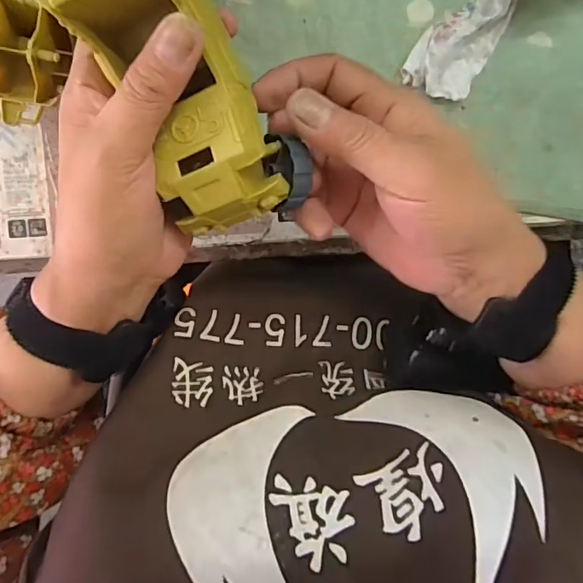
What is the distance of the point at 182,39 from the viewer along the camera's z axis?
17.3cm

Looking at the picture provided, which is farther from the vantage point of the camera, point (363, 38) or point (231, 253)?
point (231, 253)

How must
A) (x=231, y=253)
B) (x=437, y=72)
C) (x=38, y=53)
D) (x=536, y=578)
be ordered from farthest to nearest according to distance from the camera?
1. (x=231, y=253)
2. (x=437, y=72)
3. (x=38, y=53)
4. (x=536, y=578)

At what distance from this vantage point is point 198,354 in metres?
0.281

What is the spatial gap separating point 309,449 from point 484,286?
114 mm

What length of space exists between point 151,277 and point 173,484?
0.088 meters

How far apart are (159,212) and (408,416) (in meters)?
0.160

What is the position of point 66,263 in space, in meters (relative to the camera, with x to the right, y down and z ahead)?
(-0.099, -0.014, 0.208)

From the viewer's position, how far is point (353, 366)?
1.041 ft

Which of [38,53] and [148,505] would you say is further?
[38,53]

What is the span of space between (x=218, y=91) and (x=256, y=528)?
176mm

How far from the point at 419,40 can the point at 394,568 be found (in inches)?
11.20

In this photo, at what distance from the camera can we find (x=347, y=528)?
0.766 feet

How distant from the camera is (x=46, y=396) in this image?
0.786 ft

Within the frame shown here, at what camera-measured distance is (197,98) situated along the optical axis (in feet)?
0.645

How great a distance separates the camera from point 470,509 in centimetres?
22.1

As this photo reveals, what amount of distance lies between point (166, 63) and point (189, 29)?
0.016 m

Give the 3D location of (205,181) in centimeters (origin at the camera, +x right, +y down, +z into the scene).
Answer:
(-3.8, -4.9, 20.1)

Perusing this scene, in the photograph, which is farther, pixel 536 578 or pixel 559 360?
pixel 559 360

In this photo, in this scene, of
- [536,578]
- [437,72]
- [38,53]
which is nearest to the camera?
[536,578]

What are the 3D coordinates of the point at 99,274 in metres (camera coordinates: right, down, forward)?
(-0.083, -0.009, 0.207)

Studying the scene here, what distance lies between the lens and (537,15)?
0.994 ft

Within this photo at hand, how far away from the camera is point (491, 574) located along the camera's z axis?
203 mm
